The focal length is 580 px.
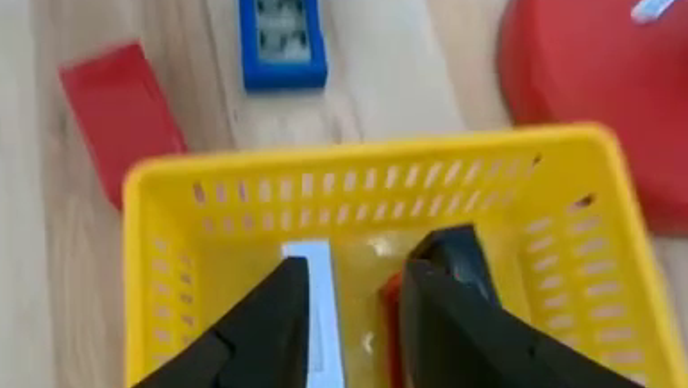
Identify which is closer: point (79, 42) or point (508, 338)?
point (508, 338)

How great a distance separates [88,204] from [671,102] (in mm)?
231

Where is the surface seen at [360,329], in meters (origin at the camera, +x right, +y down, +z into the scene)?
(0.006, 0.050, 0.217)

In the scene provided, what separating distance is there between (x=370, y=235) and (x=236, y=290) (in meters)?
0.06

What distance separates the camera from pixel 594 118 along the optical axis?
22.8 centimetres

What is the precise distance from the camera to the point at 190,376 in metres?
0.06

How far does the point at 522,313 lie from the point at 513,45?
4.37 inches

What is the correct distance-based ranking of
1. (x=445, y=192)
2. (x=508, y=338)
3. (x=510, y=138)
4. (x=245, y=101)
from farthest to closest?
(x=245, y=101) > (x=445, y=192) > (x=510, y=138) > (x=508, y=338)

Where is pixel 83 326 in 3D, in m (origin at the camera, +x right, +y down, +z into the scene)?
(-0.096, 0.049, 0.207)

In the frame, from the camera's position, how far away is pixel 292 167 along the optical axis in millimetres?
179

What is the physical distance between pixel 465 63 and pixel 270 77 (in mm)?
88

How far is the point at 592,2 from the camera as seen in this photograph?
24.6 centimetres

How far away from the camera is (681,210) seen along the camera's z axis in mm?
226

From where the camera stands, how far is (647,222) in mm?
236

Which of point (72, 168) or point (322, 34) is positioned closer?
point (72, 168)

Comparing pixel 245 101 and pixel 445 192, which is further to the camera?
pixel 245 101

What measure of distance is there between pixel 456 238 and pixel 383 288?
3.9 cm

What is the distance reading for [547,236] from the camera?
215 mm

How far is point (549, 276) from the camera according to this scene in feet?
0.71

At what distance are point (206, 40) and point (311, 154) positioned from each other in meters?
0.11

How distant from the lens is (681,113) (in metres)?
0.23

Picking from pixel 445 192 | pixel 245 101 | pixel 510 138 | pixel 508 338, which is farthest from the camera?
pixel 245 101

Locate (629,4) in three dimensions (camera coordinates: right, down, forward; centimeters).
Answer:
(11.8, -7.9, 24.7)
